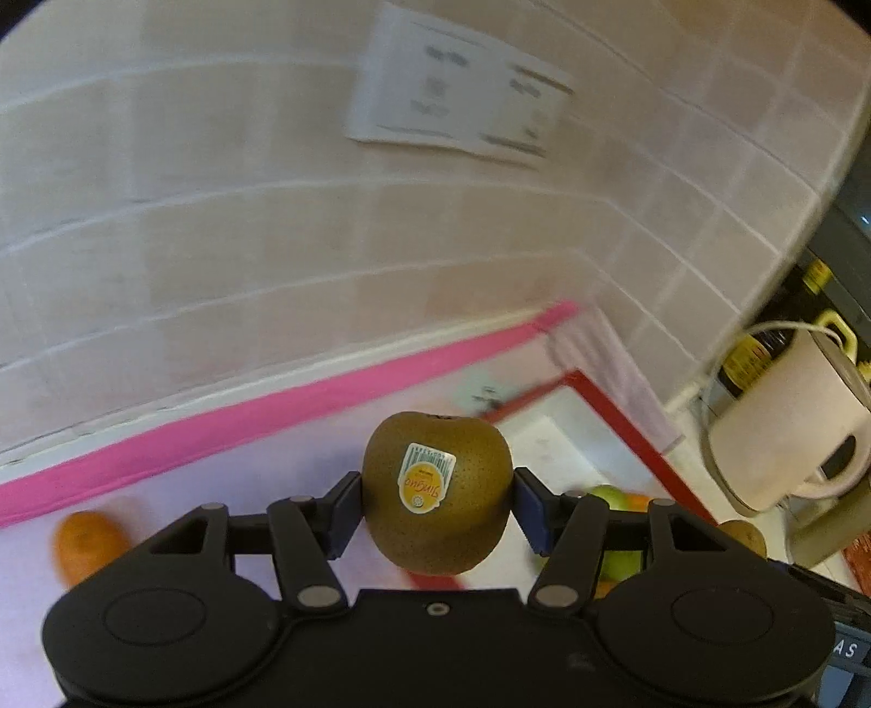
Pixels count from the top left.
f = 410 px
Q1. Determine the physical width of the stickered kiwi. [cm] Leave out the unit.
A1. 5

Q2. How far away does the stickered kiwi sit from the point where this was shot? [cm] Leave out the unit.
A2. 12

